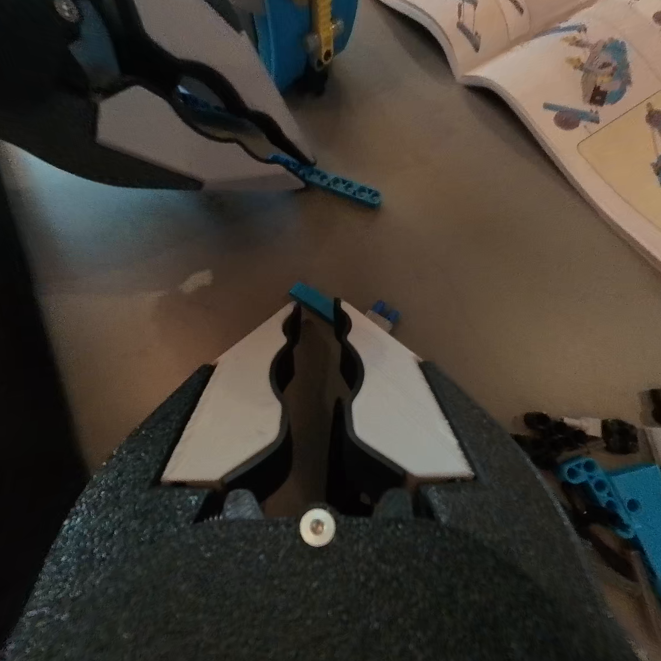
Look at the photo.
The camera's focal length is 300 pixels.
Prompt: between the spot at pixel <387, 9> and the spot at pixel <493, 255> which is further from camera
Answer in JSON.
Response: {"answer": "spot at pixel <387, 9>"}

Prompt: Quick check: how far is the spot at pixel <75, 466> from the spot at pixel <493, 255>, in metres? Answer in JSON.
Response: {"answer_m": 0.238}

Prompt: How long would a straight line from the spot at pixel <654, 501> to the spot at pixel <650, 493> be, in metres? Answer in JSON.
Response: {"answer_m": 0.003}

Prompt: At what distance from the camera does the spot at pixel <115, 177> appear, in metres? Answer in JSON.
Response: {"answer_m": 0.117}

